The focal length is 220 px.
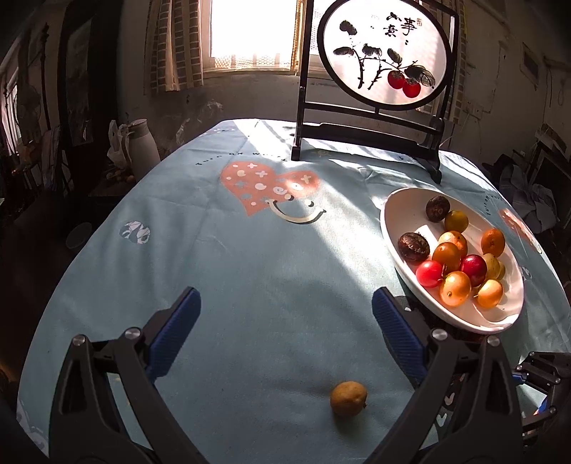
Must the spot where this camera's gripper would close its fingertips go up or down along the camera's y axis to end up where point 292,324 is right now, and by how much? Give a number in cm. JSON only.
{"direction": "down", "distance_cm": 5.0}

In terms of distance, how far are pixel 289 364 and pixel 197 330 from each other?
0.08m

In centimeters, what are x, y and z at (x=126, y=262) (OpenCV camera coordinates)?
(-18.0, 4.1, 19.9)

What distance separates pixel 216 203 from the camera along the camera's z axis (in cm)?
28.4

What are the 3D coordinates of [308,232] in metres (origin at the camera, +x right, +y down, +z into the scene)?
(0.028, 0.007, 0.263)

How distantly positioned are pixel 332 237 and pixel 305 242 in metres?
0.04

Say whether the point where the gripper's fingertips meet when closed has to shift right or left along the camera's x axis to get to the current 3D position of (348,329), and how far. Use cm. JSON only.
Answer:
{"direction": "right", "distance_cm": 5.6}

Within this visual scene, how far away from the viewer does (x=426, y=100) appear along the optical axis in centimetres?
35.0

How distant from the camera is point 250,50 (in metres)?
0.79

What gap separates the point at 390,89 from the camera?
1.211 ft

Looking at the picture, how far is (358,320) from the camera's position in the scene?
17.9 centimetres

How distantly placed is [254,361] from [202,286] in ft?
0.29

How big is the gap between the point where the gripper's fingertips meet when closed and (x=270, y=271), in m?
0.09

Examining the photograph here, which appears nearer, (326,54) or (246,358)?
(246,358)

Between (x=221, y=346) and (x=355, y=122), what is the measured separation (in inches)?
42.45

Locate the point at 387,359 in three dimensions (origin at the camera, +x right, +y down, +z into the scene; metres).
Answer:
(0.088, 0.115, 0.149)

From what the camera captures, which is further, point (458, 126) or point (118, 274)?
point (458, 126)

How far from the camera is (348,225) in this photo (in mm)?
277

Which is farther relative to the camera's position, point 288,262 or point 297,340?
point 288,262

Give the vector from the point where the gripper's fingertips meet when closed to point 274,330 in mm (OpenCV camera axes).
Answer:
(-9, 53, 40)

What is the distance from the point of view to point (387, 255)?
9.41 inches

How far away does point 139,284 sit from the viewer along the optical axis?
0.18 metres

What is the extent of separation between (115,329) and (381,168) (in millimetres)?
495

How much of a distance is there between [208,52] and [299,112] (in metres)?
0.88

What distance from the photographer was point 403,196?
0.29 m

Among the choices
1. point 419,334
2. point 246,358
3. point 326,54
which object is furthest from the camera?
point 326,54

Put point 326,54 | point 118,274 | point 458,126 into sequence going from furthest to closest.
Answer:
point 458,126 → point 326,54 → point 118,274
